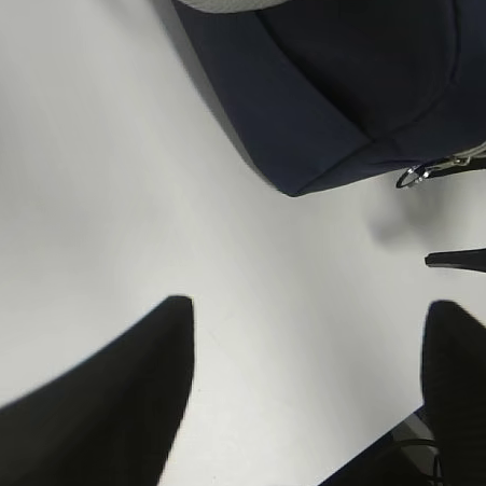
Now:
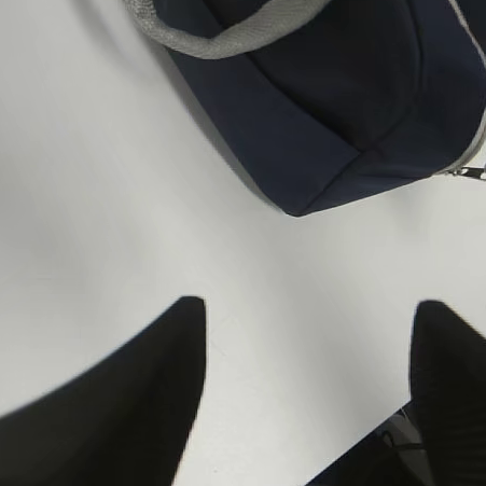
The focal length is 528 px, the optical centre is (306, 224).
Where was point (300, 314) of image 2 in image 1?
[305, 309]
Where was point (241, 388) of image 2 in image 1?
[237, 389]
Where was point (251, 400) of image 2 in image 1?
[247, 402]
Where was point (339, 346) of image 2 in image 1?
[347, 346]
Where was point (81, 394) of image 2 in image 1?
on the gripper
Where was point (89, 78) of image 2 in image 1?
[76, 27]
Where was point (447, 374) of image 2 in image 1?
on the gripper
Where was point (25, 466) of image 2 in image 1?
on the gripper
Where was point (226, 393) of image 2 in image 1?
[220, 394]
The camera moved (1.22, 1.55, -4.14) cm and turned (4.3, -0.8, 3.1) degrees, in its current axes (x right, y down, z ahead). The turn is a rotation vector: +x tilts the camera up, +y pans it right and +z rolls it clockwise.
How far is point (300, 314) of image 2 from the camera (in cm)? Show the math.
In image 1: (305, 309)
Lens distortion: small
Without the rotation = (305, 309) rotated by (-4.3, 0.8, -3.1) degrees = (318, 350)
Disparity in y = 350 − 314 = 36 px
Pixels from centre = 350 − 224 = 126 px
Depth = (focal length × move down − pixels from centre × move ahead) / disparity = (528 × 1.55 − 126 × (-4.14)) / 36 = (818.4 − (-521.64)) / 36 = 1340.04 / 36 = 37.2 cm
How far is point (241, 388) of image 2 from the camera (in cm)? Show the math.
In image 1: (237, 389)
Lens distortion: small
Without the rotation = (237, 389) rotated by (-4.3, 0.8, -3.1) degrees = (253, 437)
Disparity in y = 437 − 388 = 49 px
Pixels from centre = 437 − 224 = 213 px
Depth = (focal length × move down − pixels from centre × move ahead) / disparity = (528 × 1.55 − 213 × (-4.14)) / 49 = (818.4 − (-881.82)) / 49 = 1700.22 / 49 = 34.7 cm
